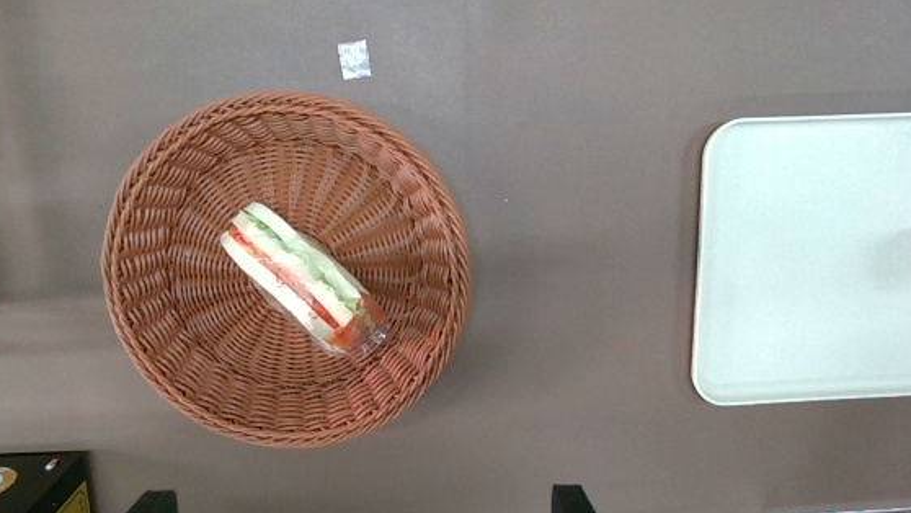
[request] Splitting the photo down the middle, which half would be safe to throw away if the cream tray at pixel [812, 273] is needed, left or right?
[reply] left
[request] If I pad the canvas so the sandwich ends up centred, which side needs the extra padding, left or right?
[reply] left
